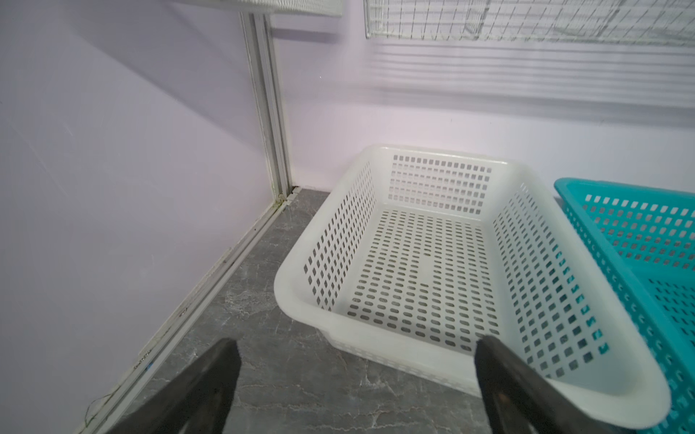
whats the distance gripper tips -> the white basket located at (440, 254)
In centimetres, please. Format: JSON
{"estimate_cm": 30.4}
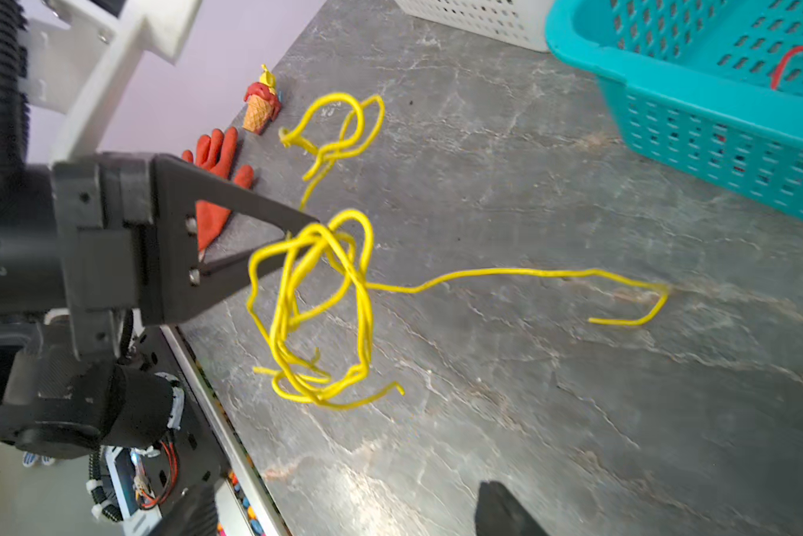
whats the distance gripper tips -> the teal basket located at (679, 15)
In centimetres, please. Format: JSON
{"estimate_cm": 32.7}
